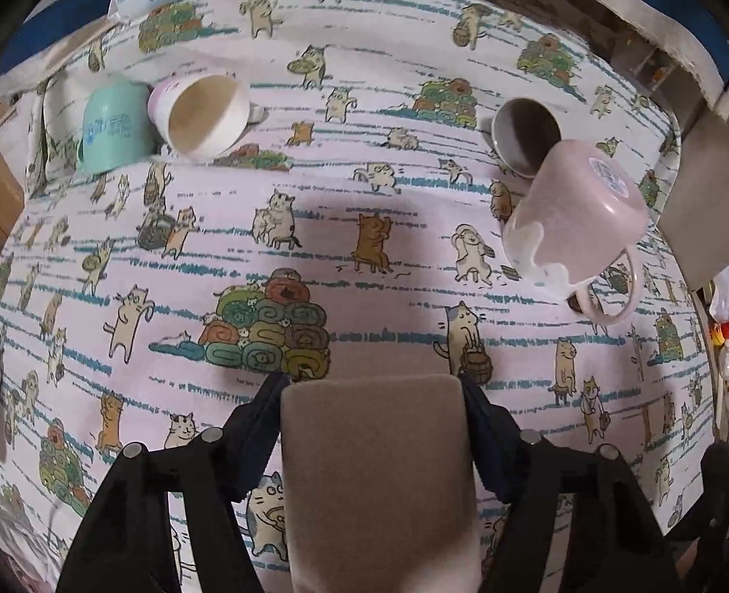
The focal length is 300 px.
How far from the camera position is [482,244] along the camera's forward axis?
0.194 meters

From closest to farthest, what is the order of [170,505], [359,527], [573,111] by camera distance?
[359,527] < [170,505] < [573,111]

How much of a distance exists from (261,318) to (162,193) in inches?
5.67

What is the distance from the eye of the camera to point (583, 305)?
0.168 metres

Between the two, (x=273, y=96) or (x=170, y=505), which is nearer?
(x=170, y=505)

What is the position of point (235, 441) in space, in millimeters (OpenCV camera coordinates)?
(-36, 40, 70)

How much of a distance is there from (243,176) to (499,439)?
0.210 meters

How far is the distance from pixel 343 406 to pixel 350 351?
0.073 meters

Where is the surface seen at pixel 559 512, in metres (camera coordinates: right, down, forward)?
(0.123, 0.137, 0.118)

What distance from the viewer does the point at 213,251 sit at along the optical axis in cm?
17.5

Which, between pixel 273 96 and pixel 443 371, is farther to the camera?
pixel 273 96

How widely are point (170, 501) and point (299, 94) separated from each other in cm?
35.6

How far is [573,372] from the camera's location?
6.22 inches

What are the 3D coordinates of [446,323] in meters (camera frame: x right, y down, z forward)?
(0.048, 0.016, 0.168)

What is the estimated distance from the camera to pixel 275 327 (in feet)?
0.516

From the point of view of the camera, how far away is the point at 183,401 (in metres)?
0.131

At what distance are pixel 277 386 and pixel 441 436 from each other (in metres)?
0.057

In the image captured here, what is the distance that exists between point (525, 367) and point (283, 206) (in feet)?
0.613

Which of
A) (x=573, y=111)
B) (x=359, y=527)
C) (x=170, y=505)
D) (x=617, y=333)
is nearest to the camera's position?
(x=359, y=527)

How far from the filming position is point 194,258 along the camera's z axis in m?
0.172

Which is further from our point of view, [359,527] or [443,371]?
[443,371]

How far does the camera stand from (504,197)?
222 mm

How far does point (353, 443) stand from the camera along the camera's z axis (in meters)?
0.077
